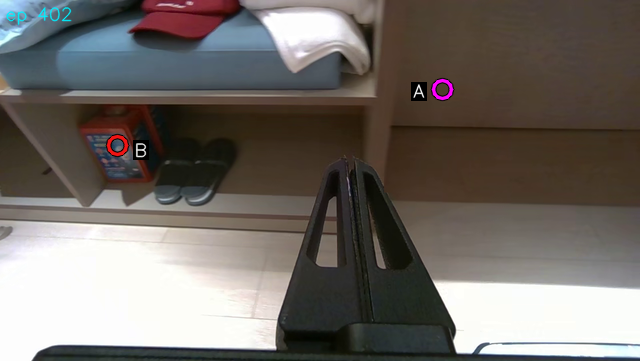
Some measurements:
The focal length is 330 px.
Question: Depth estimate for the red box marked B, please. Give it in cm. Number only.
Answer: 90.5

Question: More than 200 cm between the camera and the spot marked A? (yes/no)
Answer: No

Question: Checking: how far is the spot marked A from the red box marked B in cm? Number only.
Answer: 105.3

